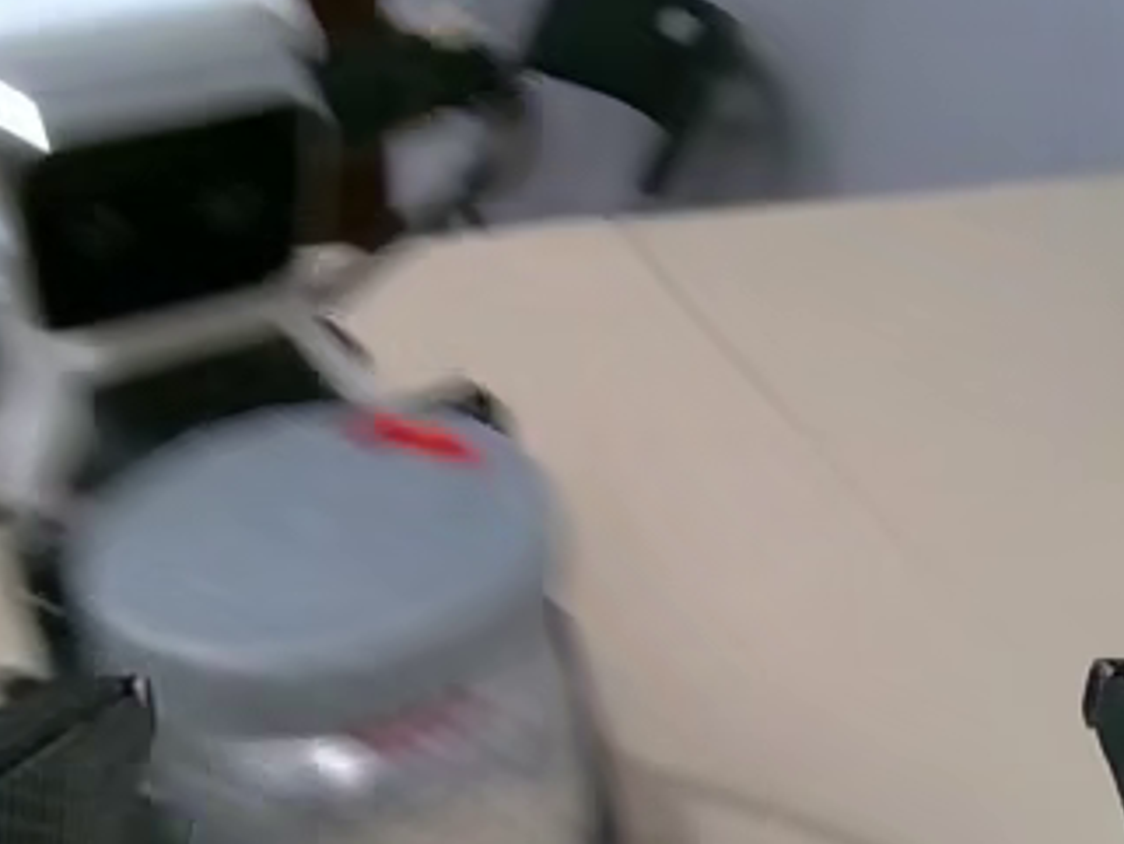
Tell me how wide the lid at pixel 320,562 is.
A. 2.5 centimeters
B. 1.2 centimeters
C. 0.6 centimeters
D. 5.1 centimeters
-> D. 5.1 centimeters
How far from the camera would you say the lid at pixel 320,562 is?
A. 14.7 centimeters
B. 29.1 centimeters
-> A. 14.7 centimeters
